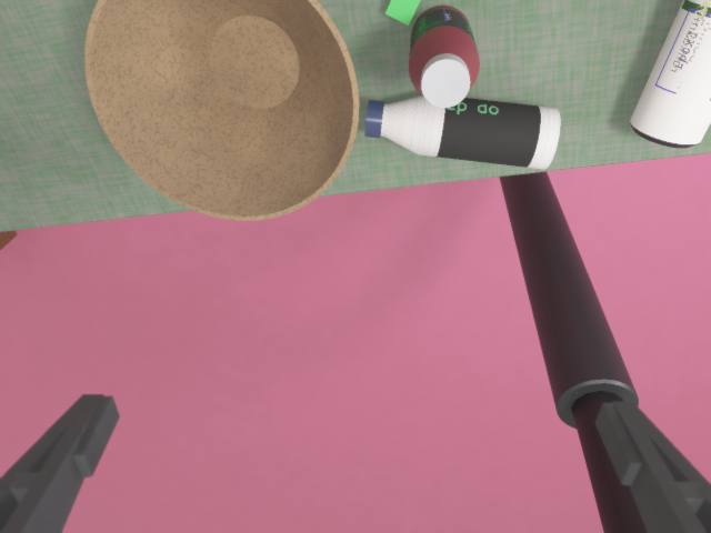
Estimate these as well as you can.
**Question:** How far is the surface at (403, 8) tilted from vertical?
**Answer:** 90 deg.

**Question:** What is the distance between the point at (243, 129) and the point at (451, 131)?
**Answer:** 17.6 centimetres.

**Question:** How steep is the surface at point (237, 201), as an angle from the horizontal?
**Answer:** 67 deg.

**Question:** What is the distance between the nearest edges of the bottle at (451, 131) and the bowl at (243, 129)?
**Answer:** 3.1 centimetres.

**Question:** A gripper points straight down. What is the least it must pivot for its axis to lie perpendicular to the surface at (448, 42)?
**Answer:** 65 deg.

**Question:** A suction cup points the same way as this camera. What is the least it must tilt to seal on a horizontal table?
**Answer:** 36 deg.

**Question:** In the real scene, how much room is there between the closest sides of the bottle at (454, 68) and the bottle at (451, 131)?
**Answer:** 1.5 centimetres.

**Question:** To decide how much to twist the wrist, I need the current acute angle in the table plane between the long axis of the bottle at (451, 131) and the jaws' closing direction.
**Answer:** 4 deg.

